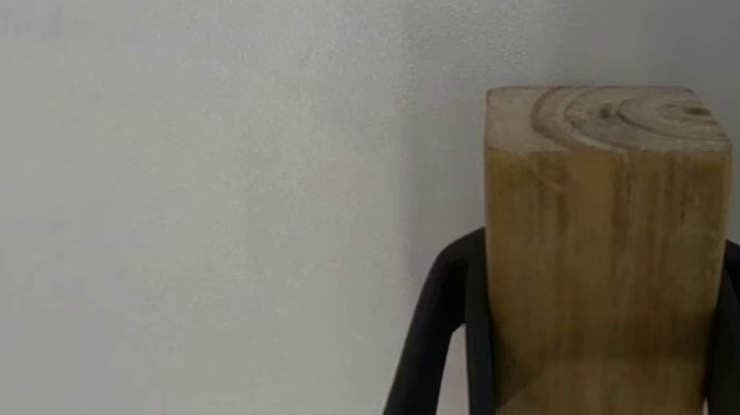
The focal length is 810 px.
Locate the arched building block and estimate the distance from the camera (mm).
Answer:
(604, 307), 97 mm

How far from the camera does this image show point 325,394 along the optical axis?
0.505ft

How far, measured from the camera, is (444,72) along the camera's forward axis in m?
0.128

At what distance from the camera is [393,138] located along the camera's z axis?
0.439 ft

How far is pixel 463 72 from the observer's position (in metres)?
0.127

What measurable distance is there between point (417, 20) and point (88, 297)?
0.080 metres

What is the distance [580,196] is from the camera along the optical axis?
92 mm

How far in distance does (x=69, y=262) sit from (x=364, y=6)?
0.236 ft

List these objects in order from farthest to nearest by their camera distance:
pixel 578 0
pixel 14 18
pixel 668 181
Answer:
pixel 14 18
pixel 578 0
pixel 668 181

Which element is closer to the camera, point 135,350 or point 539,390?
point 539,390

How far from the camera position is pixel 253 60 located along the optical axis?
136 millimetres

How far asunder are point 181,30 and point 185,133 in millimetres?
16

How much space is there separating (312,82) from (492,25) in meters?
0.030

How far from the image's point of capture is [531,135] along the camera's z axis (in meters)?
0.096

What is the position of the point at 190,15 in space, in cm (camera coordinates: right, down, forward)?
(-2.6, -2.9, 13.6)

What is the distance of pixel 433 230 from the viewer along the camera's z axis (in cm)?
13.7

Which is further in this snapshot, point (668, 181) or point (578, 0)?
point (578, 0)

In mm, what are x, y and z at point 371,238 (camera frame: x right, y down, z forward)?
(1, 5, 141)
